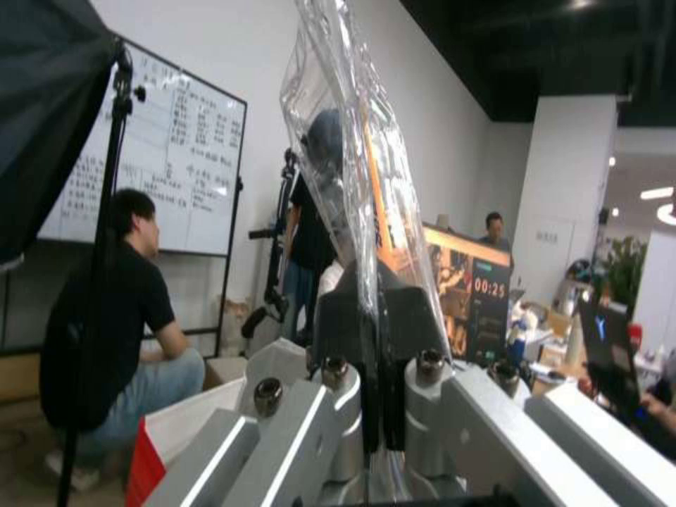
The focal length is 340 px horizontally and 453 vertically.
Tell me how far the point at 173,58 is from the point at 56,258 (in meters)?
1.14

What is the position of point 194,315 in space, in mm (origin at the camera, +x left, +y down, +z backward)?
(1055, 334, -2538)

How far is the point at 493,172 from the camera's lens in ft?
18.45

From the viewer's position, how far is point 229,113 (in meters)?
2.40

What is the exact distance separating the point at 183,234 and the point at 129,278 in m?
0.88

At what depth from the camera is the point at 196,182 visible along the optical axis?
2277 millimetres

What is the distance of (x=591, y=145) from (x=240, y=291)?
4.76 m

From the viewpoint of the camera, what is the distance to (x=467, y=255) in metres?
1.38

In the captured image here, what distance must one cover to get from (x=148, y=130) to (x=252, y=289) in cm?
120.8

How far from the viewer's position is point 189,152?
7.273ft

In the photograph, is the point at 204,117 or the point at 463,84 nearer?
the point at 204,117

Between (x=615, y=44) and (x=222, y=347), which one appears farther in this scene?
(x=615, y=44)

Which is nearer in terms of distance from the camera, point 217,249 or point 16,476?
point 16,476

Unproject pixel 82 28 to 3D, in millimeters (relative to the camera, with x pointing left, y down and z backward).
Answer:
(509, -342, -677)

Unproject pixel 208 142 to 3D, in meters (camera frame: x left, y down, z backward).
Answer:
(0.861, -0.576, -2.300)

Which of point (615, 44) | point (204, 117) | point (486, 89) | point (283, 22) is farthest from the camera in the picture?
point (486, 89)

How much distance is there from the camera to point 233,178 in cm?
247.5

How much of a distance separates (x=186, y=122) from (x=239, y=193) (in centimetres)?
52.4

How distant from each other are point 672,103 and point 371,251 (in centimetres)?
642.8

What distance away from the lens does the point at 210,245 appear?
2.41 metres

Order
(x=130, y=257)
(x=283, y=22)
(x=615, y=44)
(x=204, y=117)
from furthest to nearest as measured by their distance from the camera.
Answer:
(x=615, y=44) > (x=283, y=22) > (x=204, y=117) > (x=130, y=257)

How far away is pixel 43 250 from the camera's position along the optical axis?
1911mm

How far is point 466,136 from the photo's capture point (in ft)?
16.92
